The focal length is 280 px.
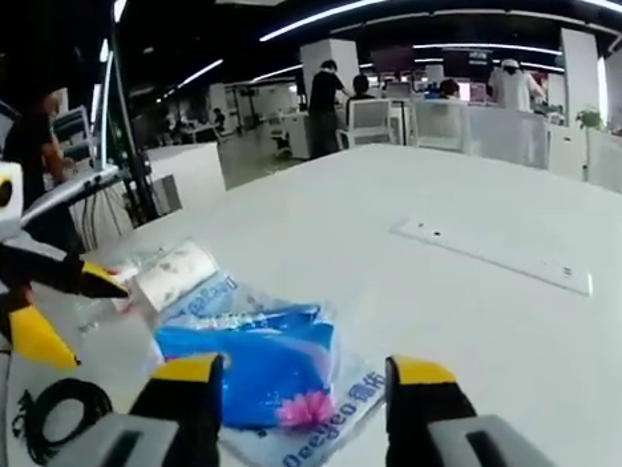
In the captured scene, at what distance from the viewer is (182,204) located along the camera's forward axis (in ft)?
6.144

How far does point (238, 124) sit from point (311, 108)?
2.441 m

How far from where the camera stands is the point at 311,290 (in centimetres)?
29.4

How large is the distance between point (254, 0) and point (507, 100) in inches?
122.34

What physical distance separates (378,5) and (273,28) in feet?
6.253

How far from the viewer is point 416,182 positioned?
1.863 feet

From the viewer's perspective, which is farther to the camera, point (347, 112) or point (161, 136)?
point (161, 136)

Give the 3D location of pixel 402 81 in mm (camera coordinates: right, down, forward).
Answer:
(1184, -1939, 3066)

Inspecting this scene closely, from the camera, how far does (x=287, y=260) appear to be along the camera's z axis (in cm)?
35.4

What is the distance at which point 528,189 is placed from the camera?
1.575ft

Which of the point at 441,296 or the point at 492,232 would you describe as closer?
the point at 441,296

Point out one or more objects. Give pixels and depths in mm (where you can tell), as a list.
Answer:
- flat strip [495,256]: 298 mm
- white cup [176,277]: 258 mm
- blue packets [247,373]: 174 mm
- cable [61,419]

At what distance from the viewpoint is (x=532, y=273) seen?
25.4 centimetres

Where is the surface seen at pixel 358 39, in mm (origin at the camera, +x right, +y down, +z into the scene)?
(1047, -4114, 4820)

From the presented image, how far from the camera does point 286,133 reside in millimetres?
4255

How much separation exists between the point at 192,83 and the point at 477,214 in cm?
599.5

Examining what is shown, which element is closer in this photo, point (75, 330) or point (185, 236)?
point (75, 330)

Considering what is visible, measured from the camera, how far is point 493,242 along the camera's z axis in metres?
0.325
